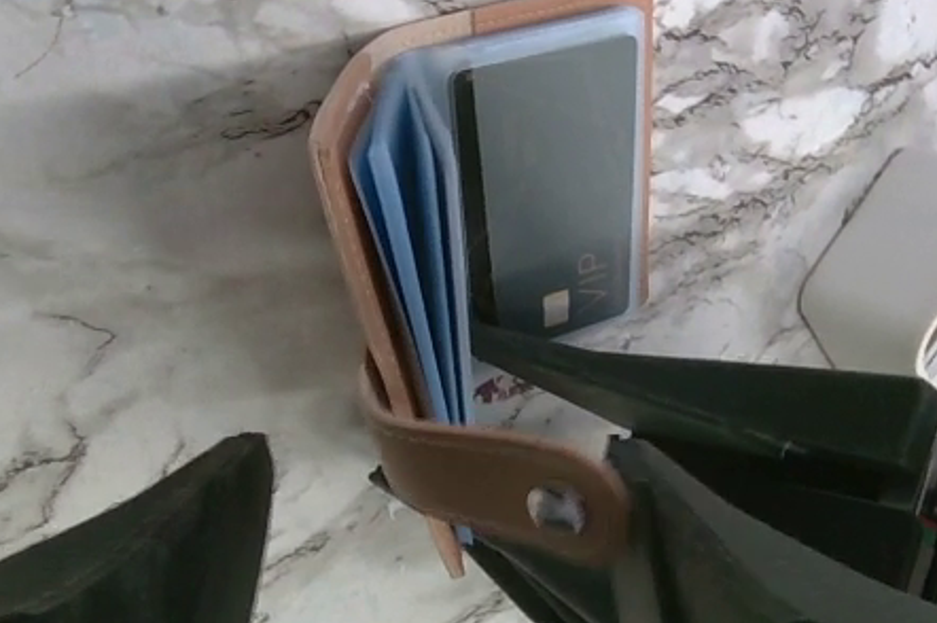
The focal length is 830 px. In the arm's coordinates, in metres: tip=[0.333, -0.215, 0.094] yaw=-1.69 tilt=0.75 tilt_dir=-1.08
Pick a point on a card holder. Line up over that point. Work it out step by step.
Card holder: pixel (473, 477)
Spot straight below the gripper: (252, 314)
Error right in the image: about 0.002 m
Error up in the image: about -0.002 m
Image right, in the arm's axes = (cos(yaw), sin(yaw)) = (cos(-1.69), sin(-1.69)) = (-0.119, -0.993)
Image up, in the arm's axes = (-sin(yaw), cos(yaw)) = (0.993, -0.119)
Move = error right * image right + error up * image up = 0.002 * (-0.119, -0.993) + (-0.002) * (0.993, -0.119) = (-0.002, -0.002) m
Target = tip + move = (0.333, -0.215) + (-0.002, -0.002) = (0.331, -0.217) m
Length of the move = sqrt((-0.002)^2 + (-0.002)^2) = 0.003 m
Lined up to begin with (within 0.02 m)? 0.003 < 0.02, so yes
